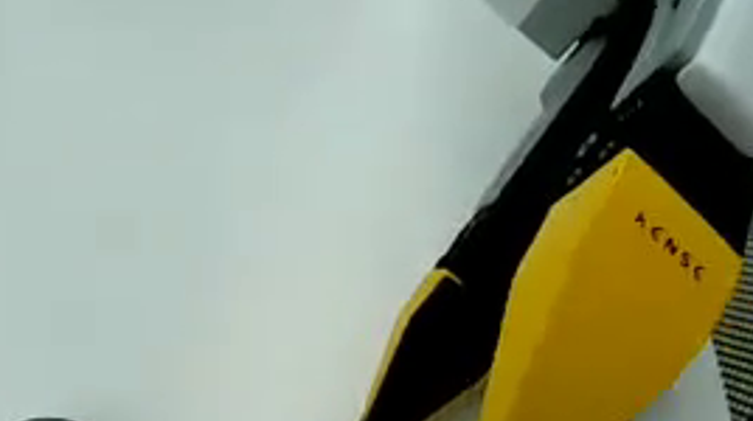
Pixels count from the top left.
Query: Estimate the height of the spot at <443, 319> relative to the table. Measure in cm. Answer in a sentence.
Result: It's 3.7 centimeters up.
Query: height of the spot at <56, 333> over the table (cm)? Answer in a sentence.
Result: It's 0.0 centimeters up.
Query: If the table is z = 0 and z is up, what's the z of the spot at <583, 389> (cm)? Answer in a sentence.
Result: It's 8.7 centimeters up.
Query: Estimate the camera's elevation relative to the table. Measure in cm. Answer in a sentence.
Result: The camera is at 14.9 centimeters.
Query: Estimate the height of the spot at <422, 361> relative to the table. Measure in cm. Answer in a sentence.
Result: Its height is 2.9 centimeters.
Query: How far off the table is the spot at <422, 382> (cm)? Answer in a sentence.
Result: It's 2.4 centimeters up.
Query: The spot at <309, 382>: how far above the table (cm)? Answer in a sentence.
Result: Its height is 0.0 centimeters.
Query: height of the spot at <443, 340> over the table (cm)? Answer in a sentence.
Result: It's 3.3 centimeters up.
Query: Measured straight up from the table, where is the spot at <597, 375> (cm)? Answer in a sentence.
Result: Its height is 8.8 centimeters.
